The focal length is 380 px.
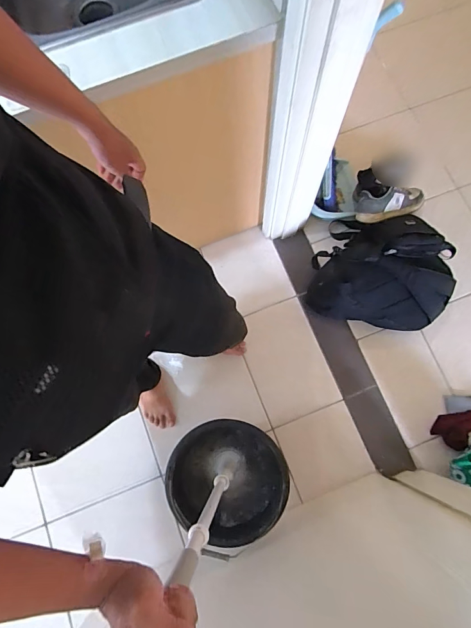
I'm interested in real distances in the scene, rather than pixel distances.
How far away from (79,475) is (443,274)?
1.358 m

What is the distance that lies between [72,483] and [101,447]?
0.132 m

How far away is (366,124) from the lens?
1.525 metres

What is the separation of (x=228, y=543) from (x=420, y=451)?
26.91 inches

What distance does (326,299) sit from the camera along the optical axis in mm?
1300

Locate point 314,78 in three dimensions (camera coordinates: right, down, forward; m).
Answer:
(0.161, -0.478, 0.767)

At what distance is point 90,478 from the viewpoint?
1.204 metres

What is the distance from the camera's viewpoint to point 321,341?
1339mm

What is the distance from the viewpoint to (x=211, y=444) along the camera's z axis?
1111mm

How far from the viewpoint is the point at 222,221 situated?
1.253 m

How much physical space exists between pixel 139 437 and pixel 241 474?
38.6 centimetres

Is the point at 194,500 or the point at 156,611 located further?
the point at 194,500

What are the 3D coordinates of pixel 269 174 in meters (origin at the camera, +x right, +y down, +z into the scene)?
(0.104, -0.424, 1.149)

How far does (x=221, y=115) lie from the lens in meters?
0.910

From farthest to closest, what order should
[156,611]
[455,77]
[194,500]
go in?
1. [455,77]
2. [194,500]
3. [156,611]

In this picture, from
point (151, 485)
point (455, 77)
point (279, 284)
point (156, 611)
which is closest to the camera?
point (156, 611)

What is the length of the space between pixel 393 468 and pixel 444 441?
19.3 cm

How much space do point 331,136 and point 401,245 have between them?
45.9 cm

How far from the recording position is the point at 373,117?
1.521 meters

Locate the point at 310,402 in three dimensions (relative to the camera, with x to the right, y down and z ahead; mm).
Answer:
(258, 302, 1296)

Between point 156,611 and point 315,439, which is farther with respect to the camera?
point 315,439

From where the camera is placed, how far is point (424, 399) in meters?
1.291

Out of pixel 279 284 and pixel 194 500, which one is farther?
pixel 279 284
